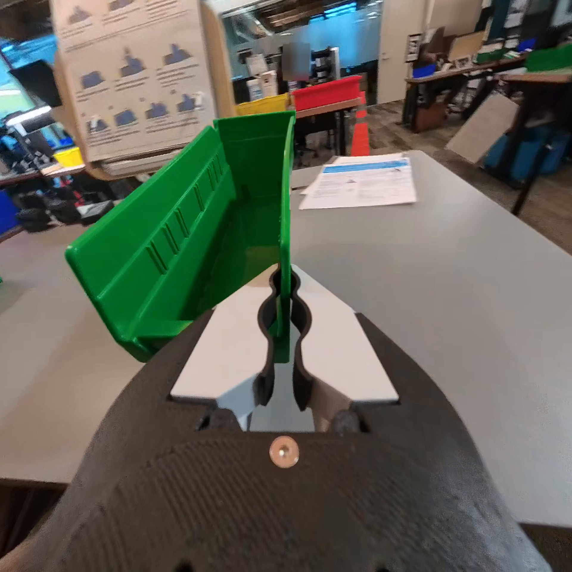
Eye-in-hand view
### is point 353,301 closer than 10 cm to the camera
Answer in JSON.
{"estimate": false}

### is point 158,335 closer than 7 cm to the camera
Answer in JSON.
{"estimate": false}

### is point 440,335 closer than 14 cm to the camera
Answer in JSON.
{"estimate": false}

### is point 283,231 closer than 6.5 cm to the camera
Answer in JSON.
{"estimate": false}

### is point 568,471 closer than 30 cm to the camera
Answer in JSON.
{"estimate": true}

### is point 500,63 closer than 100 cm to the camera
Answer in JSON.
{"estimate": false}

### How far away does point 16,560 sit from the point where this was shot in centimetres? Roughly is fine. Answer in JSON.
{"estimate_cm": 23}

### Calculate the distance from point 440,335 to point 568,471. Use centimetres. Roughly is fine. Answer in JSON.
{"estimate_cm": 11}

